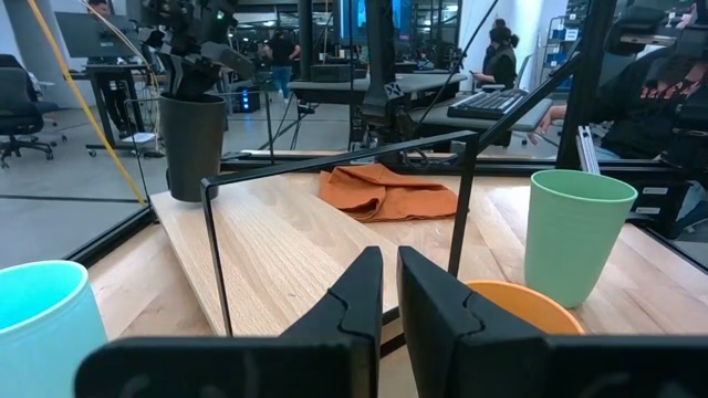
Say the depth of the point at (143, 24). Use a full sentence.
Along the camera's viewing axis, the point at (143, 24) is 0.416m out.

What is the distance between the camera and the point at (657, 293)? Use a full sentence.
Seen from the camera, the point at (657, 293) lies at a depth of 0.370m.

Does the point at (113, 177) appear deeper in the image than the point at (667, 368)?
Yep.

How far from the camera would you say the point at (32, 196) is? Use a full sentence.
The point at (32, 196) appears at a camera distance of 2.996m.

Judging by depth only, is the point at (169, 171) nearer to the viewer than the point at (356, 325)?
Nope.

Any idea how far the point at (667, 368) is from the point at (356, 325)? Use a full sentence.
The point at (667, 368) and the point at (356, 325) sit about 0.040m from each other.

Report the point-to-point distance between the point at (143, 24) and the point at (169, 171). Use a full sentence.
As the crow flies, the point at (143, 24) to the point at (169, 171) is 0.175m.

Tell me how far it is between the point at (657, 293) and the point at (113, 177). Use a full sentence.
Measured in 3D, the distance from the point at (657, 293) to the point at (113, 177) is 4.143m.

